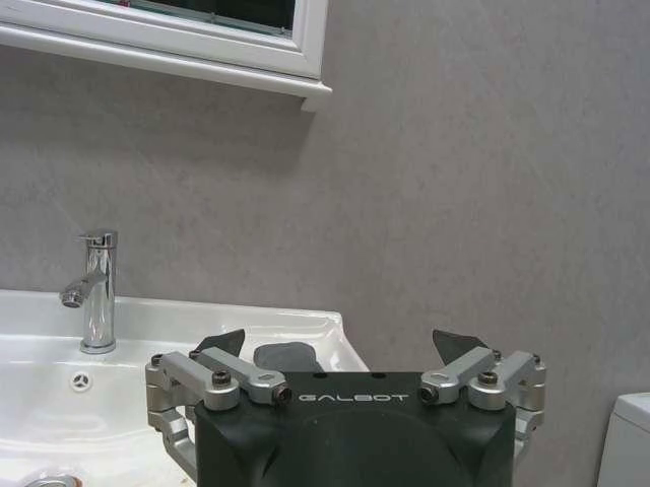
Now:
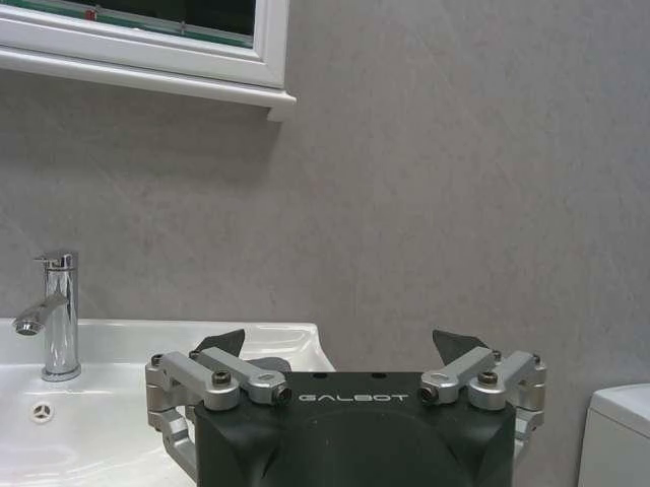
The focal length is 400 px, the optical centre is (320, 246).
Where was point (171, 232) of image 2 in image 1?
[204, 217]
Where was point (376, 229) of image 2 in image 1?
[403, 222]
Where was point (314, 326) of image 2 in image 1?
[338, 314]
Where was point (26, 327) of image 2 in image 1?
[71, 299]
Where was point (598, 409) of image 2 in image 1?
[622, 414]
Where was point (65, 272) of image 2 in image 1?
[105, 250]
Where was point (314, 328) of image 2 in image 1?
[338, 316]
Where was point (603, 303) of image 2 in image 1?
[632, 307]
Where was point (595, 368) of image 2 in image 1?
[621, 373]
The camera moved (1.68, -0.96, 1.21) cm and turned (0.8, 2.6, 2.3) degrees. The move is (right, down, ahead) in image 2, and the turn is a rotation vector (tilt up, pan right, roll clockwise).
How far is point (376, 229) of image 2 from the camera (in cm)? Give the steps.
Same point in image 1: (403, 222)
Lens distortion: small
Without the rotation = (403, 222) rotated by (-0.8, -2.6, -2.3) degrees = (383, 225)
Disparity in x = 383 − 376 = 7 px, too small to triangulate
Depth by eye ≈ 77.5 cm
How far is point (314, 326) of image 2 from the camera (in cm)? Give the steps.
Same point in image 1: (338, 314)
Lens distortion: small
Without the rotation = (338, 314) rotated by (-0.8, -2.6, -2.3) degrees = (323, 319)
Disparity in x = 323 − 314 = 9 px, too small to triangulate
Depth by eye ≈ 73.5 cm
